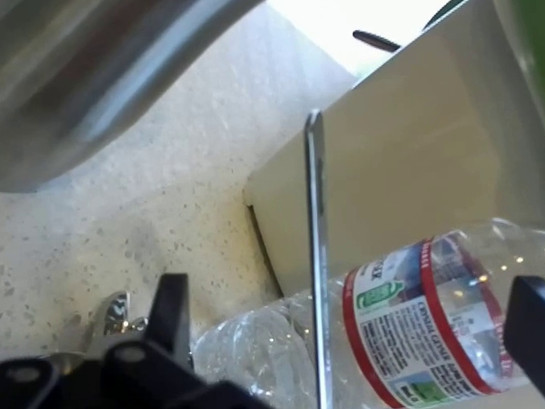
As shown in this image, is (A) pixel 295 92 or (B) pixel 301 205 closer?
(B) pixel 301 205

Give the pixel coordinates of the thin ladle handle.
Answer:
(319, 258)

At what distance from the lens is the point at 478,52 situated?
293mm

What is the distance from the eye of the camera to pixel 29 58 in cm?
19.1

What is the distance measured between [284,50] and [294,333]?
344mm

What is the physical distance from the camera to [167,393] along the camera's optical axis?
96 millimetres

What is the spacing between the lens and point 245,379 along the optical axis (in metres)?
0.266

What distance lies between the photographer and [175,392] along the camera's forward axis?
0.096m

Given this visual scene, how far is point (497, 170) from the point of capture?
28.1cm

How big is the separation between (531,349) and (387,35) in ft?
2.917

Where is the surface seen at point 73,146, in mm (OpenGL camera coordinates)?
(-75, 22, -218)

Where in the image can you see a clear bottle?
[407,322]

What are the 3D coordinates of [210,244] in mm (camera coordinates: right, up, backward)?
(-36, -23, -339)

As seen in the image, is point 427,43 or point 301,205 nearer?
point 427,43

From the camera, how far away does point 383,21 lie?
1001mm

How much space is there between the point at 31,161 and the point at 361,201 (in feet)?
0.586

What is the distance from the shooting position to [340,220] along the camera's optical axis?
338mm

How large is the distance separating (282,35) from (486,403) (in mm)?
384

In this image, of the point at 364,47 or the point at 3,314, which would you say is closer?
the point at 3,314
